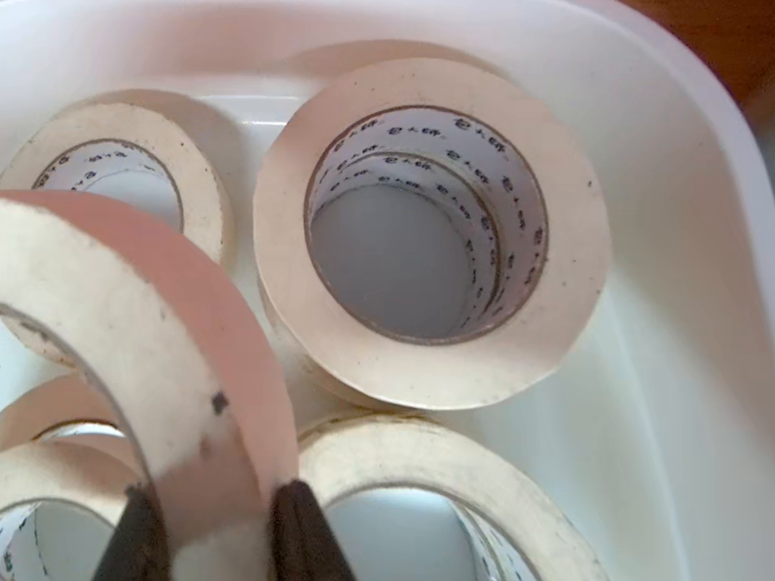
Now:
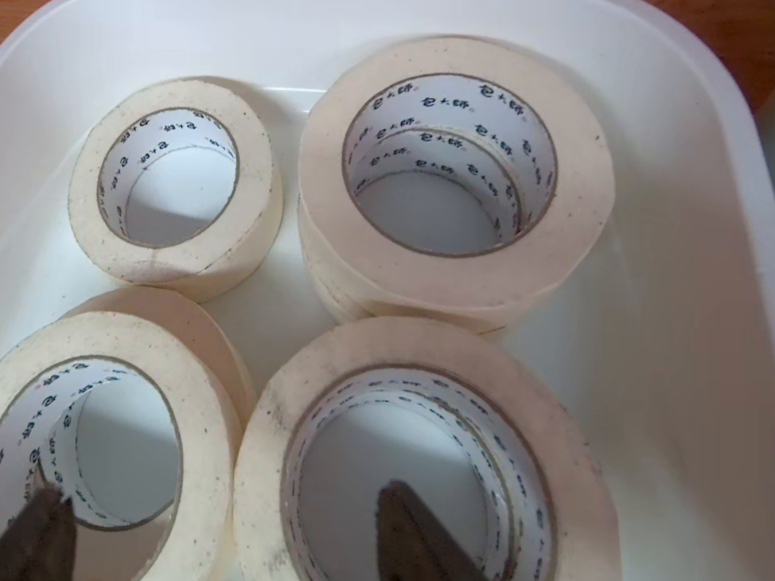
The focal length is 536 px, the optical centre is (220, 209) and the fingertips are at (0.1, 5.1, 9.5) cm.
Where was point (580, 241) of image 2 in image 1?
[576, 315]
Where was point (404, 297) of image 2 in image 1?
[388, 397]
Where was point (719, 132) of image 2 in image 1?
[730, 182]
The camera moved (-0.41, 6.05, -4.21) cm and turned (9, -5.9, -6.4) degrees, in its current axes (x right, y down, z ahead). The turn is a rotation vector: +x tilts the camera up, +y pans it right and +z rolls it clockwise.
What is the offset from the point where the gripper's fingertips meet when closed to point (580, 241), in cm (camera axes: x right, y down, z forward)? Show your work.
In image 1: (576, 315)
Lens distortion: small
Corrected for the turn = (576, 315) rotated by (-9, 5.9, 6.4) degrees = (663, 467)
Disparity in y = 467 - 241 = 226 px
Pixels from centre = 467 - 209 = 258 px
Depth = (focal length * move down - pixels from centre * move ahead) / disparity = (536 * 6.05 - 258 * (-4.21)) / 226 = (3242.8 - (-1086.18)) / 226 = 4328.98 / 226 = 19.2 cm
Right of the camera = (x - centre x) * depth / focal length = (580 - 220) * 19.2 / 536 = 12.9 cm
Down from the camera = (y - centre y) * depth / focal length = (241 - 209) * 19.2 / 536 = 1.1 cm
Offset = (right, down, depth) - fingertips = (12.9, 1.1, 19.2) - (0.1, 5.1, 9.5) = (12.8, -4.0, 9.7) cm
Is that point where the fingertips would close? no
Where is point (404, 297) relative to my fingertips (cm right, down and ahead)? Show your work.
In image 1: (388, 397)
Lens distortion: small
Corrected for the turn = (388, 397) rotated by (-9, 5.9, 6.4) degrees = (437, 531)
Disparity in y = 531 - 297 = 234 px
Pixels from centre = 531 - 209 = 322 px
Depth = (focal length * move down - pixels from centre * move ahead) / disparity = (536 * 6.05 - 322 * (-4.21)) / 234 = (3242.8 - (-1355.62)) / 234 = 4598.42 / 234 = 19.7 cm
Right of the camera: about 6.8 cm
Down from the camera: about 3.0 cm
Offset = (right, down, depth) - fingertips = (6.8, 3.0, 19.7) - (0.1, 5.1, 9.5) = (6.7, -2.1, 10.2) cm
Is that point where the fingertips would close? no
